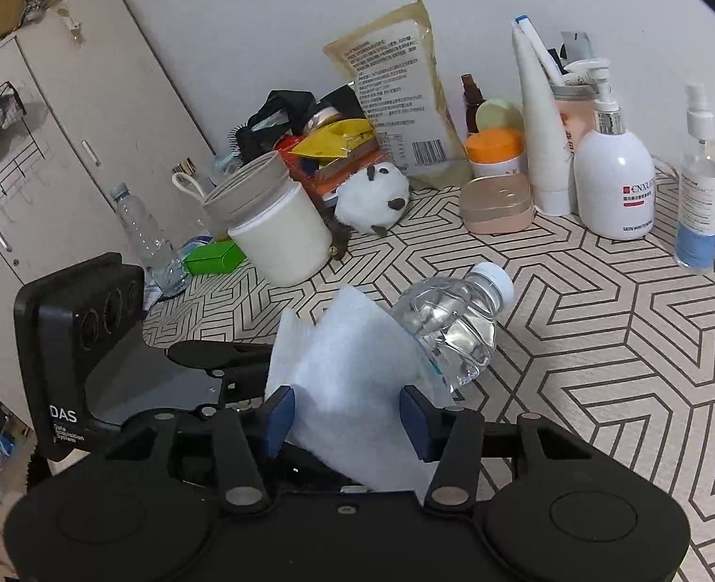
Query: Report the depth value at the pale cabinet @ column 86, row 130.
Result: The depth is 0.704 m.
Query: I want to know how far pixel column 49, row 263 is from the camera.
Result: 0.697 m, roughly.
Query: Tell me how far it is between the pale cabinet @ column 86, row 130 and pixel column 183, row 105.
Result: Approximately 0.323 m.
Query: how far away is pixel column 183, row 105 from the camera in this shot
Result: Looks like 0.903 m.
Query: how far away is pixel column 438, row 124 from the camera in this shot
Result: Around 0.341 m.
